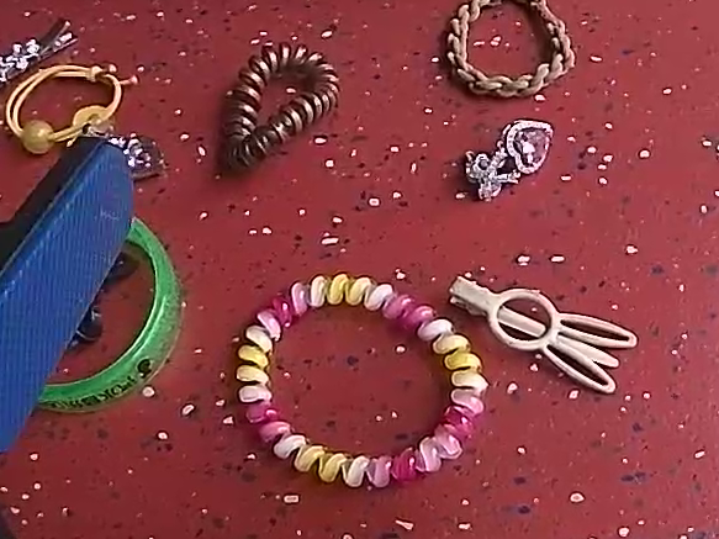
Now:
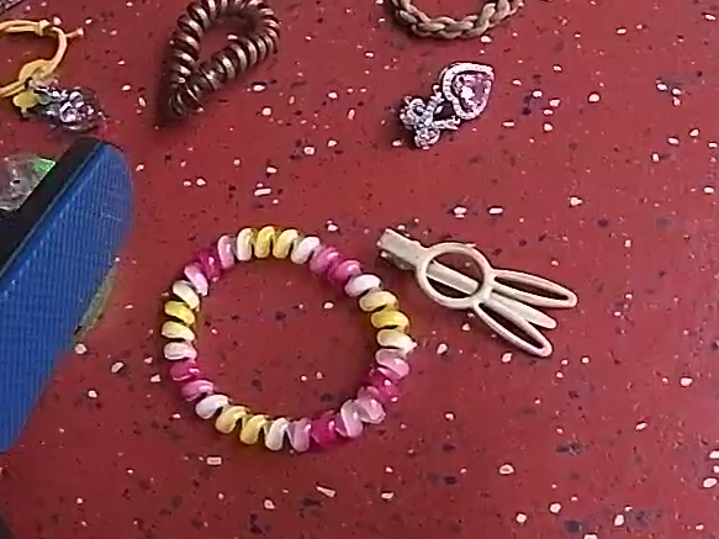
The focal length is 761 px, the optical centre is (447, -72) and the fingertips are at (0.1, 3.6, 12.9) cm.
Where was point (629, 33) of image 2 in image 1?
[674, 93]
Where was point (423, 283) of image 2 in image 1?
[495, 326]
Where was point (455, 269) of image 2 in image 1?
[523, 313]
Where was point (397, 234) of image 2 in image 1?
[467, 282]
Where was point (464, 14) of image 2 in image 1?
[519, 73]
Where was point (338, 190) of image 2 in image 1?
[404, 240]
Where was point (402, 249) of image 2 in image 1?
[473, 295]
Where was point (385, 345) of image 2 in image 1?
[459, 386]
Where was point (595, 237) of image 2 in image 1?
[650, 283]
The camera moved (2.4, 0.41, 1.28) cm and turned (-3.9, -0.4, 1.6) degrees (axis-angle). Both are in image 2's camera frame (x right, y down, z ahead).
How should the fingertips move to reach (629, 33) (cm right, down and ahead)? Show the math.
Same point in image 1: (674, 93)
Lens distortion: too large to triangulate
Estimated depth ≈ 26.0 cm
Right of the camera ≈ 6.4 cm
Down from the camera ≈ 3.7 cm
From the fingertips = (right, down, depth) − fingertips = (6.4, 3.7, 26.0) − (0.1, 3.6, 12.9) = (6.3, 0.1, 13.1) cm
Between the fingers? no
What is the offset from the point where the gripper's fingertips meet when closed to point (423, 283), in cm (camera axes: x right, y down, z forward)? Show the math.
Same point in image 1: (495, 326)
Lens distortion: too large to triangulate
Estimated depth ≈ 18.8 cm
Right of the camera ≈ -0.6 cm
Down from the camera ≈ 9.5 cm
From the fingertips = (right, down, depth) − fingertips = (-0.6, 9.5, 18.8) − (0.1, 3.6, 12.9) = (-0.7, 5.9, 5.9) cm
Between the fingers? no
